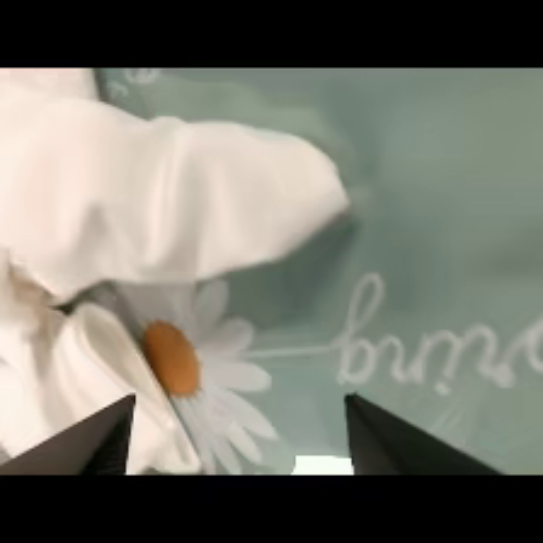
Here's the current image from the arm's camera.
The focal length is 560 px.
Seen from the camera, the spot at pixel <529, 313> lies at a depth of 0.159 m.
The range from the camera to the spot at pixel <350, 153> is 0.180 m.
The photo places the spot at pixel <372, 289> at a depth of 0.191 m.
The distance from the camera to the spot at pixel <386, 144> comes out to 0.171 m.
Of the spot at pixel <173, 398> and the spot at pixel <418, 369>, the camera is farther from the spot at pixel <173, 398>.
